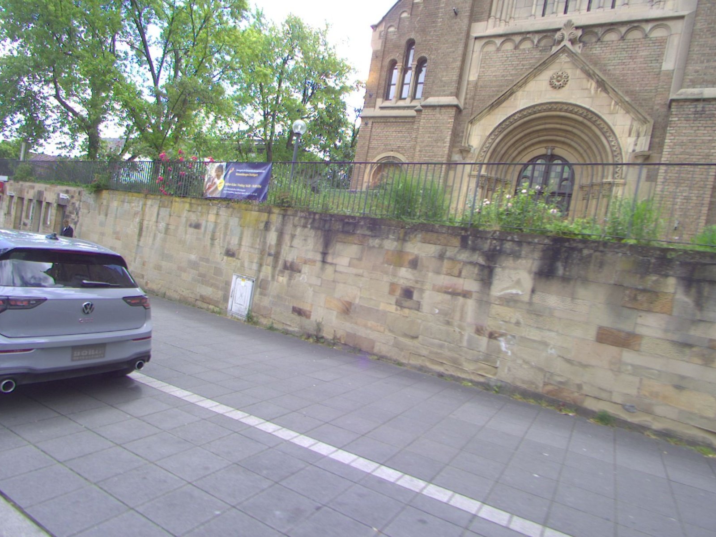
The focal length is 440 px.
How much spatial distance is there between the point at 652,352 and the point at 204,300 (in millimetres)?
8989

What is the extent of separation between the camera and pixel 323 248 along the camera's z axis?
8.39m

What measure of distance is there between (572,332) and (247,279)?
21.4 feet

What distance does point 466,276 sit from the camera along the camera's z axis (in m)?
6.58

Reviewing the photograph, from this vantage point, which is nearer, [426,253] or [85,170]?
[426,253]

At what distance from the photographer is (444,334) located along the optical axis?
6.71 m

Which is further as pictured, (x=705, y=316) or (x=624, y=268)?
(x=624, y=268)

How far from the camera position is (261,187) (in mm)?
9904

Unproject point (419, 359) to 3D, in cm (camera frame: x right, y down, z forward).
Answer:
(96, 138, 696)

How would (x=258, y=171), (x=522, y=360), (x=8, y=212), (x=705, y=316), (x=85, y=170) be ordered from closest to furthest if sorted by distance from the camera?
(x=705, y=316)
(x=522, y=360)
(x=258, y=171)
(x=85, y=170)
(x=8, y=212)

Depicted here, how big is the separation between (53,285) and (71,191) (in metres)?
15.3

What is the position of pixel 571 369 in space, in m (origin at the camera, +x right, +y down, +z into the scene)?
(2.71, 1.24, 5.65)

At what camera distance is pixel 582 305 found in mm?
5620

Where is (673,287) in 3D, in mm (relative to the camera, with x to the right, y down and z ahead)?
(3572, 205, 5068)

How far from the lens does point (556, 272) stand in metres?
5.83

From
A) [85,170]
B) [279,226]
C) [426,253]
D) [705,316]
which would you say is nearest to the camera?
[705,316]

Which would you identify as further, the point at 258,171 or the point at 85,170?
the point at 85,170

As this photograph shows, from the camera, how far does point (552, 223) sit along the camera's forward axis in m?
6.10

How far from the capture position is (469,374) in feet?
21.1

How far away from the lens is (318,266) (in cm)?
842

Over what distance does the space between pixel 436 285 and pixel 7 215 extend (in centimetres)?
2350

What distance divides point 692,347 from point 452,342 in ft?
9.32

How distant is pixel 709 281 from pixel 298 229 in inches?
254
